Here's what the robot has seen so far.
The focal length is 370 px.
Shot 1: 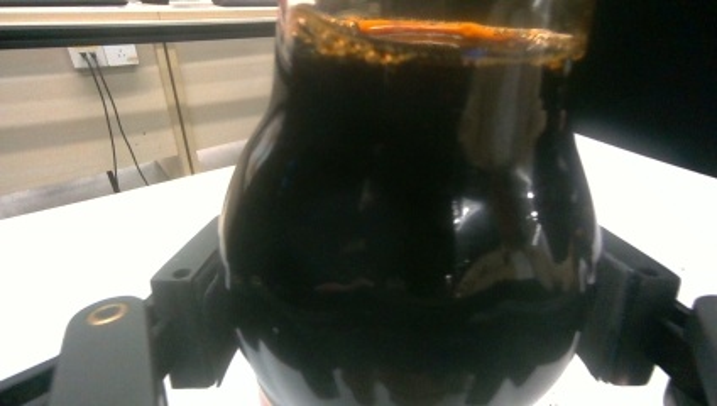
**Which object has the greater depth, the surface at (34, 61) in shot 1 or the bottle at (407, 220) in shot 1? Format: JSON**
{"result": "surface at (34, 61) in shot 1"}

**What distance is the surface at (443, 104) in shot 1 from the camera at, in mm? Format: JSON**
{"result_mm": 51}

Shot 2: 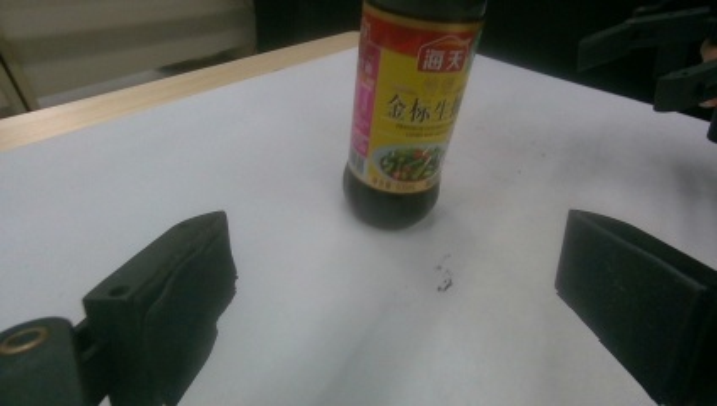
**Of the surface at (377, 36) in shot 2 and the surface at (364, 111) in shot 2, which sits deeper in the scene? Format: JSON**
{"result": "surface at (364, 111) in shot 2"}

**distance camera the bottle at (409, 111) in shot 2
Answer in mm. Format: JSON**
{"result_mm": 186}

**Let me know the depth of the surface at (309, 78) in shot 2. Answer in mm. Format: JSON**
{"result_mm": 426}

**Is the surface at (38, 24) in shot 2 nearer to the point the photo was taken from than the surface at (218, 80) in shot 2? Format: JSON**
{"result": false}

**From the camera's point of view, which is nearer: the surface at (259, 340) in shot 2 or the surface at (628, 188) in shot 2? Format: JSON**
{"result": "surface at (259, 340) in shot 2"}

